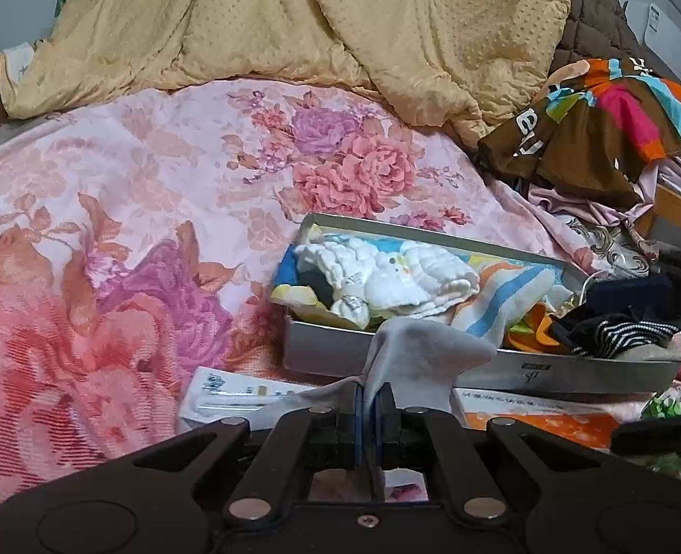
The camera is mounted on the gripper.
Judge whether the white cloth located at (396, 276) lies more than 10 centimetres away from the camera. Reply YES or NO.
YES

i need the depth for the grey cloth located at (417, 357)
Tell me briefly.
Roughly 16.2 centimetres.

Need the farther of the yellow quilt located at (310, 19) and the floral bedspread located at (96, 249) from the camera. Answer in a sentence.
The yellow quilt, it's more distant.

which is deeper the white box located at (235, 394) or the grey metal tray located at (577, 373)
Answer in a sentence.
The grey metal tray is more distant.

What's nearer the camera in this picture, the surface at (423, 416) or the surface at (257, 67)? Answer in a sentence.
The surface at (423, 416) is nearer.

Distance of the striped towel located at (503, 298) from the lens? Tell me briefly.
About 26.2 centimetres.

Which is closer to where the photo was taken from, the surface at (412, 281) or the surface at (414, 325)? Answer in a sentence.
The closer one is the surface at (414, 325).

